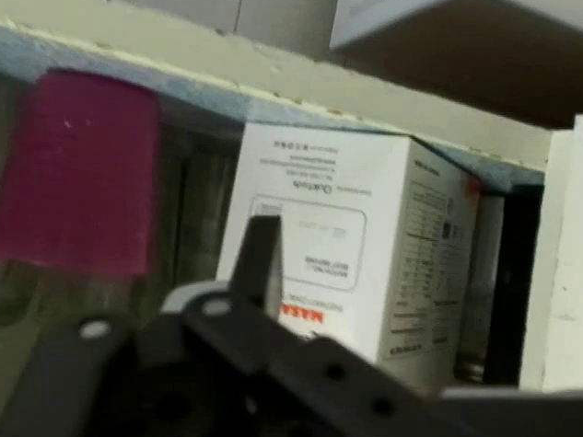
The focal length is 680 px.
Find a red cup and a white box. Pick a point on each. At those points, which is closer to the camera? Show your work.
Red cup: at (76, 171), depth: about 29.0 cm
White box: at (320, 217), depth: about 33.0 cm
Depths: 29.0 < 33.0
Closer: red cup
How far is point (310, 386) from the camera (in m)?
0.088
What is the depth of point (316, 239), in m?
0.328
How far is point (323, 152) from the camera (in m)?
0.335
